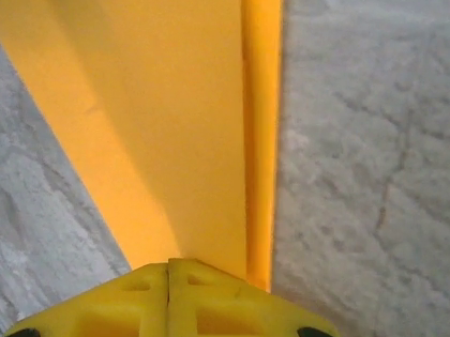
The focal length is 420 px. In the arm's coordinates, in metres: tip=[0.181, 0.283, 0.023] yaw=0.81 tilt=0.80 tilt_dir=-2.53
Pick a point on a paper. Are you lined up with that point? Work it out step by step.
Paper: at (132, 49)
Going straight down, the gripper lands at: (195, 264)
Gap right in the picture ≈ -0.012 m
Gap up in the picture ≈ 0.051 m
Picture right, in the arm's axes = (cos(yaw), sin(yaw)) = (cos(0.81), sin(0.81)) = (0.689, 0.724)
Picture up, in the arm's axes = (-sin(yaw), cos(yaw)) = (-0.724, 0.689)
Move = gap right × picture right + gap up × picture up = -0.012 × (0.689, 0.724) + 0.051 × (-0.724, 0.689) = (-0.045, 0.026) m
Target = tip + move = (0.181, 0.283) + (-0.045, 0.026) = (0.136, 0.309) m
Distance to move = √((-0.045)² + 0.026²) = 0.052 m
Lined up (within 0.02 m)? 0.052 ≥ 0.02, so no
